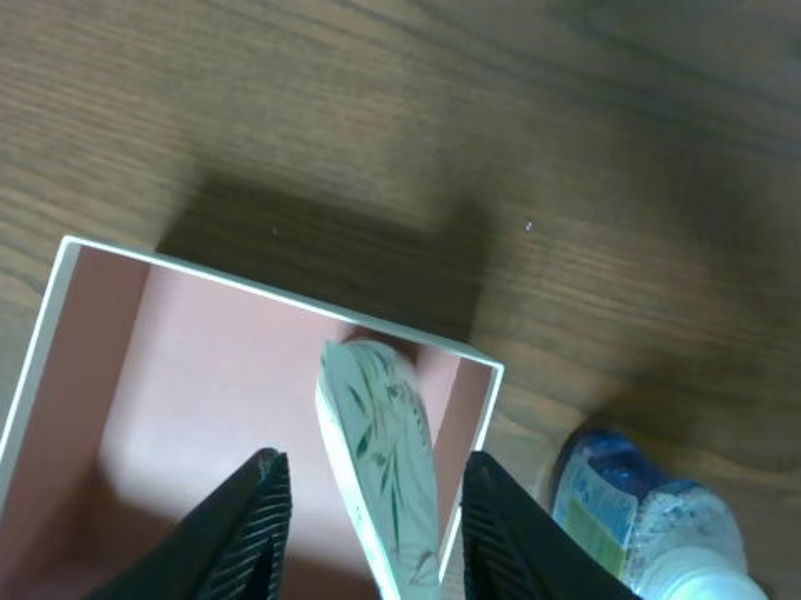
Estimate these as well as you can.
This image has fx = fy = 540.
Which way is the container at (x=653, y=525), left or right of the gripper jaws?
right
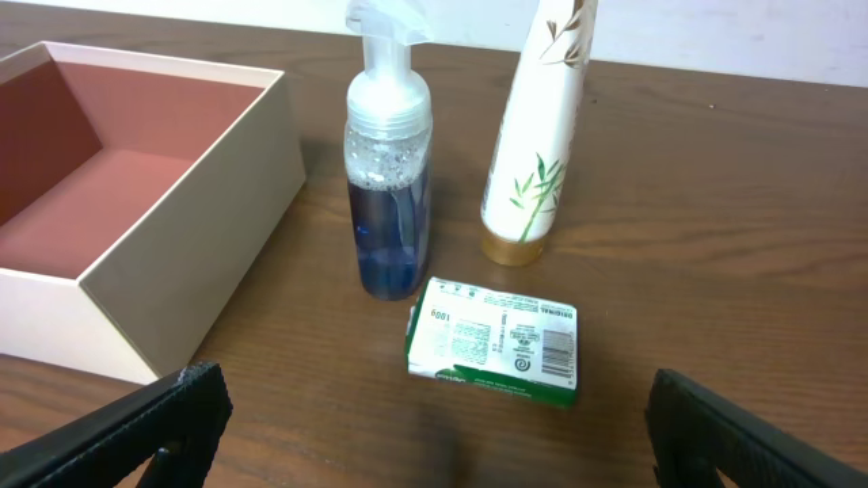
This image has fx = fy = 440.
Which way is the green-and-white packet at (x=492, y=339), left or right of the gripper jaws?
right
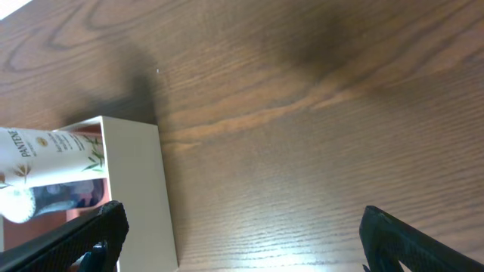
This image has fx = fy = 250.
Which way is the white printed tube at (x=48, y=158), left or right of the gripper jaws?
left
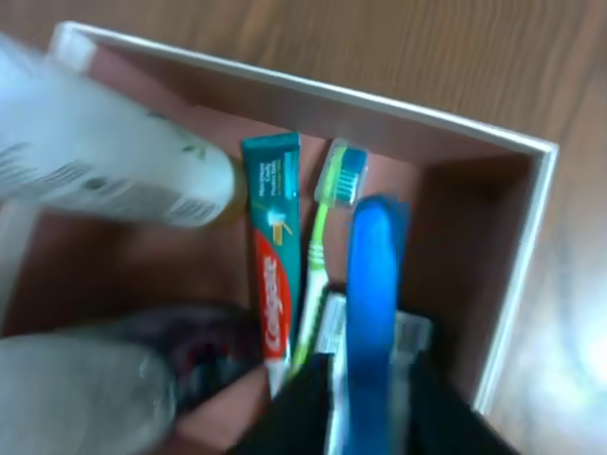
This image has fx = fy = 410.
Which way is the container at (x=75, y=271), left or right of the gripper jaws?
left
